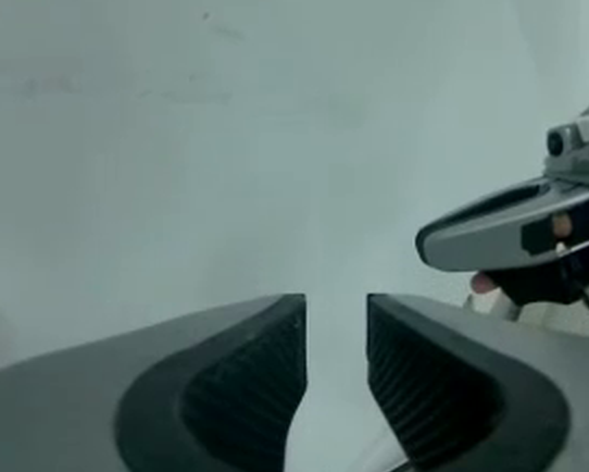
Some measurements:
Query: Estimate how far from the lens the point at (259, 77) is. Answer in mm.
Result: Around 241 mm.
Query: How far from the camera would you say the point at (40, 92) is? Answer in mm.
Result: Approximately 185 mm.
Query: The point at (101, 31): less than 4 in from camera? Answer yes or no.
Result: No
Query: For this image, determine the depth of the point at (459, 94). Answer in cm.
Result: The camera is 34.3 cm from the point at (459, 94).
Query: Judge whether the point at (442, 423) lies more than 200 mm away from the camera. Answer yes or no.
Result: No
